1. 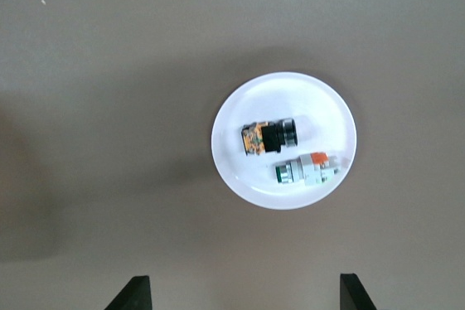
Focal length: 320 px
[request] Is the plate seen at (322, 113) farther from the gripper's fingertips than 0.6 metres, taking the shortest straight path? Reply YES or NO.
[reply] NO
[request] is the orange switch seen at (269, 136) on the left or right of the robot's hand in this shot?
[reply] right
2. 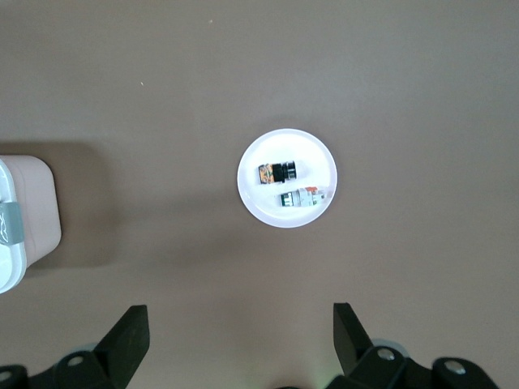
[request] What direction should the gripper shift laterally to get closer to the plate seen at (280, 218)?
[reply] right
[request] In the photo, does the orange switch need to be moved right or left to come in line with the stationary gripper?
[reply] left
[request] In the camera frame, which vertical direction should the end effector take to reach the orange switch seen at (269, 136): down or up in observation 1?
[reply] up
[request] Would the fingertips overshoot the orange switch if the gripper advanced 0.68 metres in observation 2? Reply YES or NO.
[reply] YES
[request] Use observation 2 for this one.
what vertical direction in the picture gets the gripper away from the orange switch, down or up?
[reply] down
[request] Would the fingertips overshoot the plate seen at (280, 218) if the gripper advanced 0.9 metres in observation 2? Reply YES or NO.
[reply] YES
